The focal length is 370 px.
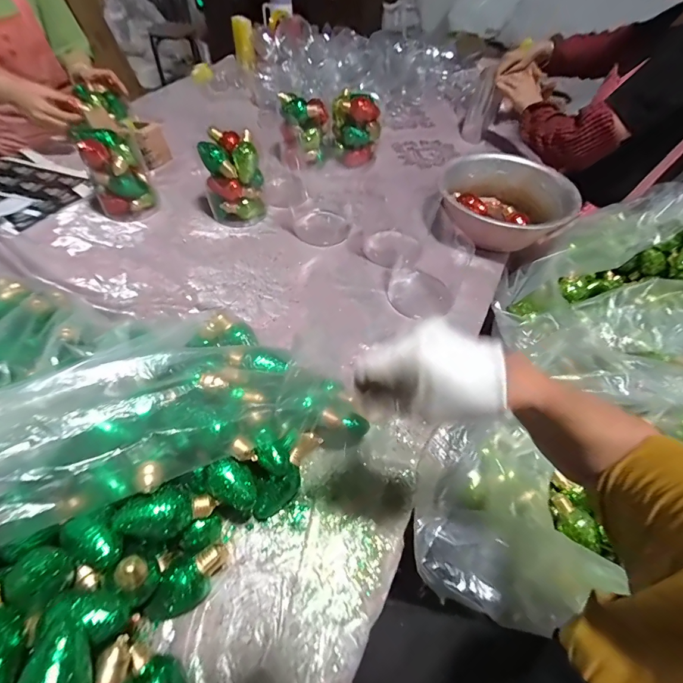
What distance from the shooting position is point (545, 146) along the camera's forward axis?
89.6cm

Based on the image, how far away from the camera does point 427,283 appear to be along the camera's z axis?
2.386ft

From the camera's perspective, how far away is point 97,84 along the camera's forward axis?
98.3 centimetres

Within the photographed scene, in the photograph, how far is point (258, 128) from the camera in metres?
1.121

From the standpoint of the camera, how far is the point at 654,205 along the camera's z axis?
89.4 cm

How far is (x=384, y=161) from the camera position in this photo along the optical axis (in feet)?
3.481

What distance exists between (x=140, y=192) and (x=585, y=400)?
891 mm

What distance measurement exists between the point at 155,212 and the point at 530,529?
3.086 feet

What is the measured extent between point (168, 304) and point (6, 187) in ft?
1.908

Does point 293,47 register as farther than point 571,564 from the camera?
Yes

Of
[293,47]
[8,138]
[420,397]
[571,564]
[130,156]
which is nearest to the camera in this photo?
[420,397]

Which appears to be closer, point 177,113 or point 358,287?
point 358,287

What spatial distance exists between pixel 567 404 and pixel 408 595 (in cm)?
36.7

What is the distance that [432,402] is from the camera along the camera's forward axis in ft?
0.866

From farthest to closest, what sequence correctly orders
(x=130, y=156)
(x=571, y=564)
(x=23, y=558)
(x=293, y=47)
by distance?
(x=293, y=47), (x=130, y=156), (x=571, y=564), (x=23, y=558)

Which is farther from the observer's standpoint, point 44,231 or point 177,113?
point 177,113

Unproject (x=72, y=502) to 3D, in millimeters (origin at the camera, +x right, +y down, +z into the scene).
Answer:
(-294, 176, 392)

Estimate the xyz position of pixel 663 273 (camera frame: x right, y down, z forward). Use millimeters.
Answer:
(745, -156, 897)

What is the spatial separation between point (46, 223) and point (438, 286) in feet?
2.779

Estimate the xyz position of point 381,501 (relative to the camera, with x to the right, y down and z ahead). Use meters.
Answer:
(0.052, 0.213, 0.492)

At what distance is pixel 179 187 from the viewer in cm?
93.8

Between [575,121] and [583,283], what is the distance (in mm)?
364

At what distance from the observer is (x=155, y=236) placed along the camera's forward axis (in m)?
0.803
